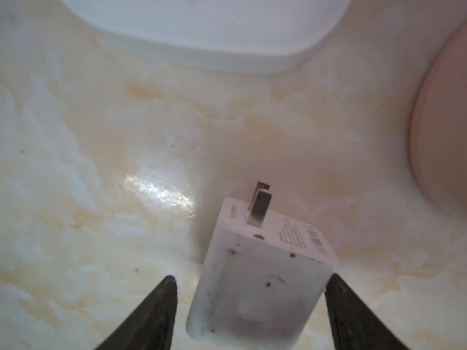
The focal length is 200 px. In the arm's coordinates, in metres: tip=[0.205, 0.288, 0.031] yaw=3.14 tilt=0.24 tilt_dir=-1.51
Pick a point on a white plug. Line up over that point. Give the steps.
White plug: pixel (269, 265)
Going straight down, the gripper lands at: (249, 287)
Error right in the image ~ 0.009 m
Error up in the image ~ 0.020 m
Image right, in the arm's axes = (cos(yaw), sin(yaw)) = (cos(3.14), sin(3.14)) = (-1.000, 0.002)
Image up, in the arm's axes = (-sin(yaw), cos(yaw)) = (-0.002, -1.000)
Move = error right * image right + error up * image up = 0.009 * (-1.000, 0.002) + 0.020 * (-0.002, -1.000) = (-0.009, -0.020) m
New position = tip + move = (0.205, 0.288) + (-0.009, -0.020) = (0.196, 0.268) m
Distance to move = sqrt((-0.009)**2 + (-0.020)**2) = 0.022 m
Lined up already (within 0.02 m)? 0.022 >= 0.02, so no
